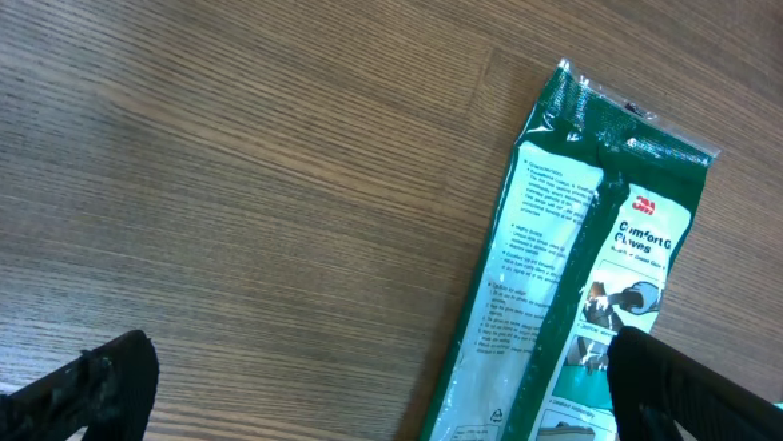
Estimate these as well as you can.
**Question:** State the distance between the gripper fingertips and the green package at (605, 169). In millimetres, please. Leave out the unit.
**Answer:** 202

